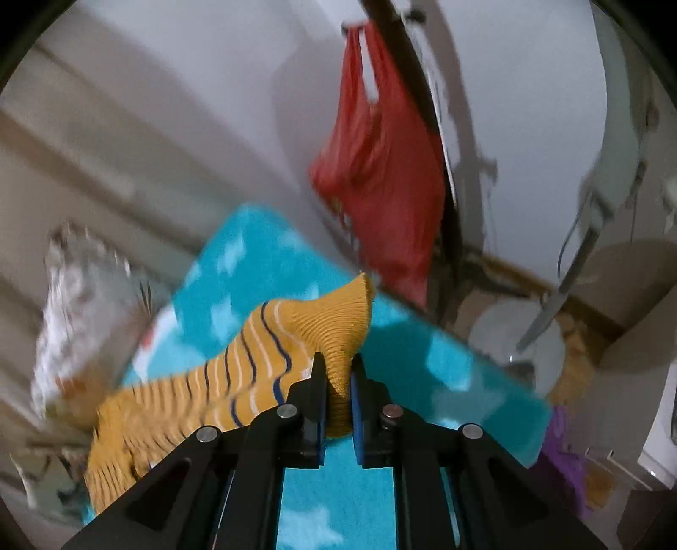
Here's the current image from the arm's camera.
**Question:** Give me the range from the camera to the red bag near 381,169. Answer in inches.
**Answer:** about 15.2 inches

**Question:** what's the real distance pixel 507,169 to pixel 366,99
Answer in inches.
**Answer:** about 18.2 inches

